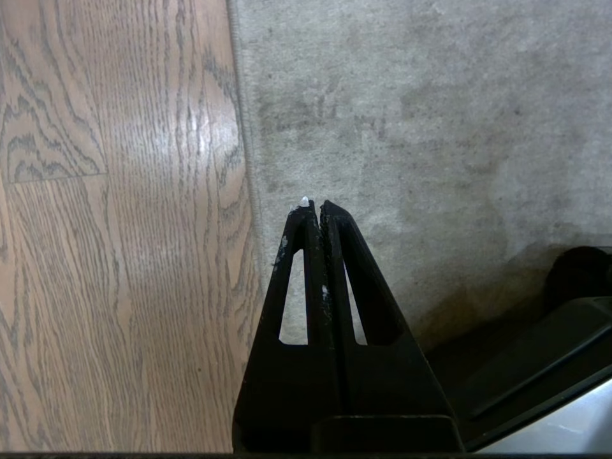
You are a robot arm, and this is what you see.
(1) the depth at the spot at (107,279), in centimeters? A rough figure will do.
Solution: 50
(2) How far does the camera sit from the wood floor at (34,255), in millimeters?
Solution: 493
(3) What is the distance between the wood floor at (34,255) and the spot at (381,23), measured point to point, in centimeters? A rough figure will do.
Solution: 48
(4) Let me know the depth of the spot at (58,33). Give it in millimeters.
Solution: 433
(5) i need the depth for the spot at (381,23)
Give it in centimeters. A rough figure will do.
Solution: 44
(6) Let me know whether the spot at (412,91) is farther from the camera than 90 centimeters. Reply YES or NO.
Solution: NO.
